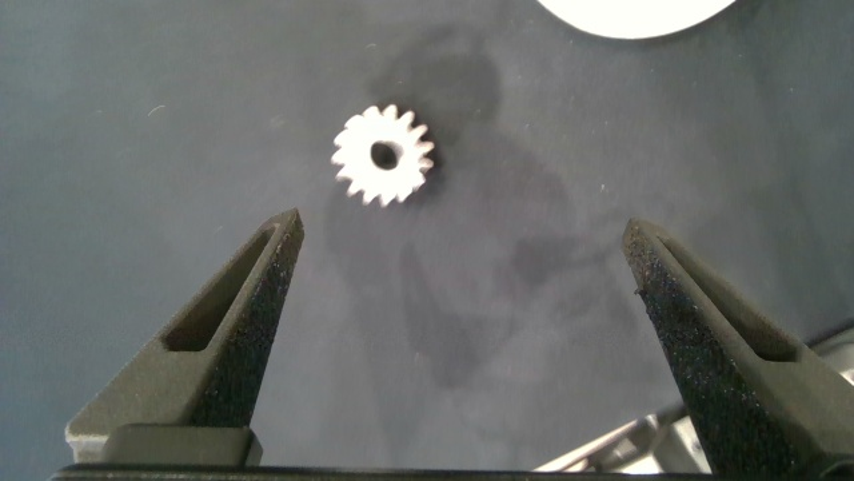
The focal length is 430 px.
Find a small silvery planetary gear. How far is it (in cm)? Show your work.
Position in the image: (383, 148)
Endpoints: (353, 118), (411, 191)
Size in the image = sqrt((411 - 353)^2 + (191 - 118)^2) = 93 px
Physical size: about 4.1 cm
Distance from the camera = focal length * physical size / size in the image = 430 * 4.1 / 93 = 19.0 cm
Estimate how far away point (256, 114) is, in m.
0.207
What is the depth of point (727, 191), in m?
0.228
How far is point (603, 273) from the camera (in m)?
0.243
